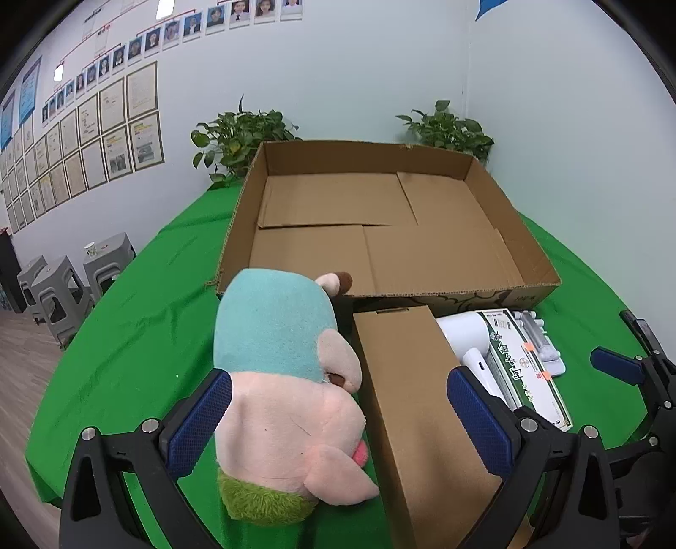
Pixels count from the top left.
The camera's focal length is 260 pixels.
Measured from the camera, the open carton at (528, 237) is 35.5 centimetres away.
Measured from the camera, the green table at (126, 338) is 30.1 centimetres away.
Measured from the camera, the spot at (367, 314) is 24.2 centimetres away.
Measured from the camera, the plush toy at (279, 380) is 14.6 centimetres away.
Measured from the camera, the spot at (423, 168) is 50.2 centimetres away.
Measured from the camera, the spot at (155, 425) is 6.4 centimetres away.
